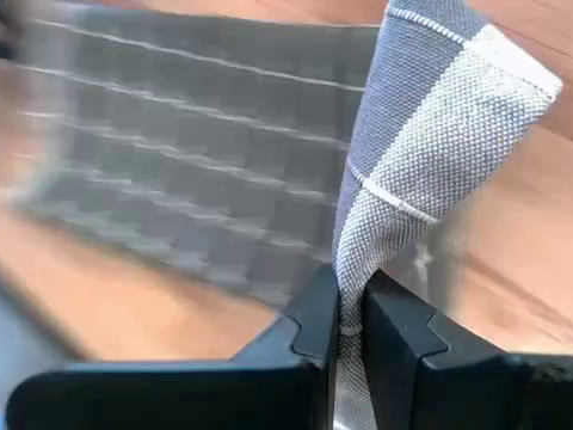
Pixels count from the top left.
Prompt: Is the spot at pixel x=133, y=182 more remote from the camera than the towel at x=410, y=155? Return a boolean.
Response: True

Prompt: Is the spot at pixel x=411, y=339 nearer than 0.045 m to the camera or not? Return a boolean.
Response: False

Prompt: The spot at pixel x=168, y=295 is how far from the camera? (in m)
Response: 0.305

